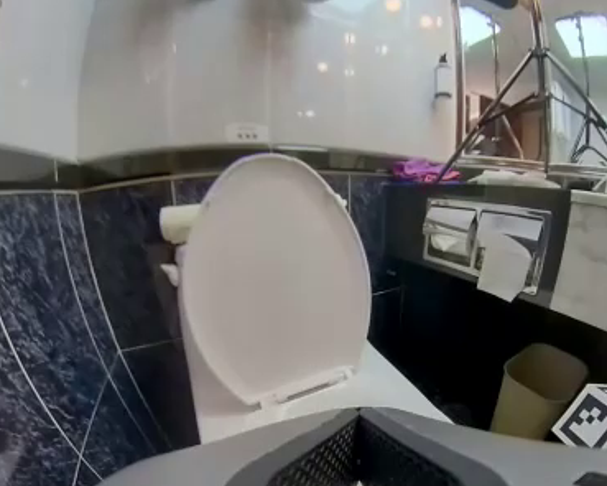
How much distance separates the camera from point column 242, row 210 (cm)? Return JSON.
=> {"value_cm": 45}
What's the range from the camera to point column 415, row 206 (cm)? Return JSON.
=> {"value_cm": 65}
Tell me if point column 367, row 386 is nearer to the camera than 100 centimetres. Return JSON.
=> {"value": true}
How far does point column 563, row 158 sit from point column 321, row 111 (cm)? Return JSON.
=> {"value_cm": 93}
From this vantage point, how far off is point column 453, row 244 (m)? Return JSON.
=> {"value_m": 0.51}
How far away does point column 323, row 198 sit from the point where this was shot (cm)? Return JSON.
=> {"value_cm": 49}
